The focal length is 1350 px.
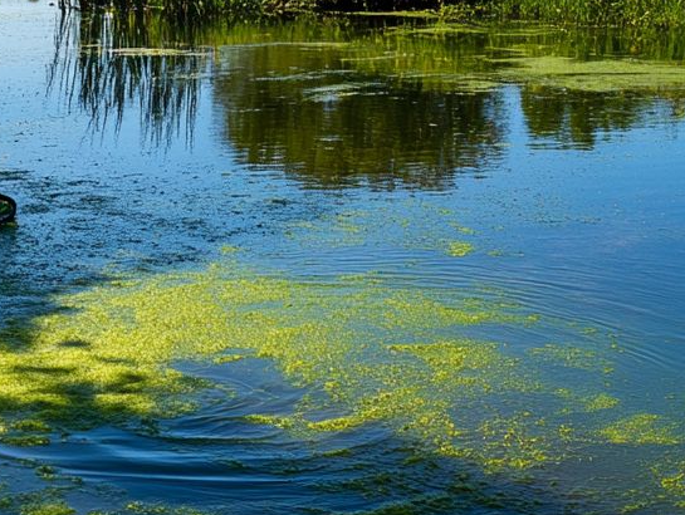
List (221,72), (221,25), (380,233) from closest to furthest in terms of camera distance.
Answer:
(380,233), (221,72), (221,25)

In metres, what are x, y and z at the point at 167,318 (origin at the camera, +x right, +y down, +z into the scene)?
(-0.70, 0.25, 5.42)

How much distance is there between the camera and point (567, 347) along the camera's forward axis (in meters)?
5.20

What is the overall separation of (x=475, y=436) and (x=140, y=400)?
3.62 ft

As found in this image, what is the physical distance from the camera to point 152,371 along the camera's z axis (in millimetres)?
4815

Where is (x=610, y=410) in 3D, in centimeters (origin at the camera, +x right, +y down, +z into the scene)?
(86, 49, 459)

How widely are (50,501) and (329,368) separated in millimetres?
1419

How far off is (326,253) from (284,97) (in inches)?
218

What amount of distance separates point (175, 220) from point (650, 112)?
494 centimetres

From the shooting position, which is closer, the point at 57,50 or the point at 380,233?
the point at 380,233

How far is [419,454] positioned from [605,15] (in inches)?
565

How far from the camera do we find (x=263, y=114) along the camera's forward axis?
10925 mm

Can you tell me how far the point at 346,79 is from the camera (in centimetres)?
1293

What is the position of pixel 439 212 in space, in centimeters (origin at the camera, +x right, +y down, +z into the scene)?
(51, -24, 736)

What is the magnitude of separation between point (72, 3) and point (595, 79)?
12.5 m

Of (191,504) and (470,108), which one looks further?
(470,108)

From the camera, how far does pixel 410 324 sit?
544cm

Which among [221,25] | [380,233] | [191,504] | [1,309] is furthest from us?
[221,25]

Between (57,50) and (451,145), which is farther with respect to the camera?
(57,50)

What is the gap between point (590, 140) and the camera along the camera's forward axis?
9638 millimetres

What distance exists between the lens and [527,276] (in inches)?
241

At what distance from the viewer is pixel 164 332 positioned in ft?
17.2

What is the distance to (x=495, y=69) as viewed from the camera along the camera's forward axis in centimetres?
1355
